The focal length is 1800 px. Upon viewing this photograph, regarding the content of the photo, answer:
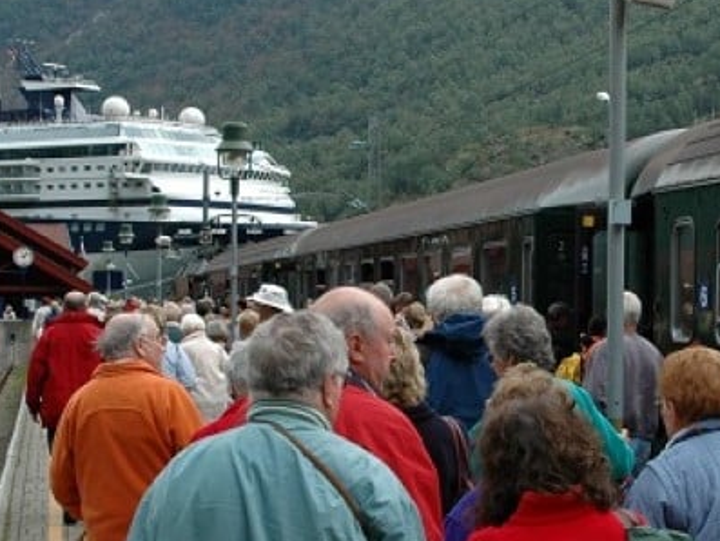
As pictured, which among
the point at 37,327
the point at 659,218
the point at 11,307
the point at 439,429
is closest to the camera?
the point at 439,429

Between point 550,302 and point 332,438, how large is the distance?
13.3 meters

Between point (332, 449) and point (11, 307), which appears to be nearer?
point (332, 449)

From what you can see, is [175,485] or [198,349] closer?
[175,485]

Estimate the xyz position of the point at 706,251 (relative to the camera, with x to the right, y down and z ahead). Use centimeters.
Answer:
(263, -15, 1356)

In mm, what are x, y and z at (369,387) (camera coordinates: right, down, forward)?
(28, 354, 5450)

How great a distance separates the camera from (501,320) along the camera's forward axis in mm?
6821

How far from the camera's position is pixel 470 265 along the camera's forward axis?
20421mm

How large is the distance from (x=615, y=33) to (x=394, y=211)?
20359 mm

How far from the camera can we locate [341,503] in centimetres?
390

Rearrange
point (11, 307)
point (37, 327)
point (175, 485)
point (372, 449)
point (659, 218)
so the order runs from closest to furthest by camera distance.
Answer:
point (175, 485) → point (372, 449) → point (659, 218) → point (37, 327) → point (11, 307)

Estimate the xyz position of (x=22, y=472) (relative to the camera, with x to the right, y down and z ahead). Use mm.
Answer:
(-3593, 2168, 19564)

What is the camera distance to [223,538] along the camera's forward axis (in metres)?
3.85

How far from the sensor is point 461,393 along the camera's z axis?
7805 mm

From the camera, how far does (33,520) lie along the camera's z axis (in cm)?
1563

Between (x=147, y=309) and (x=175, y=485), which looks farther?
(x=147, y=309)

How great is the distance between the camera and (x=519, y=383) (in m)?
4.56

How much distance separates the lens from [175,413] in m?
7.05

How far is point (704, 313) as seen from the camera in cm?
1357

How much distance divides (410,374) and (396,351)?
9cm

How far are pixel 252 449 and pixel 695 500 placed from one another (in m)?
1.73

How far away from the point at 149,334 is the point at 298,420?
389 centimetres

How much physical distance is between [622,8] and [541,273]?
33.7ft
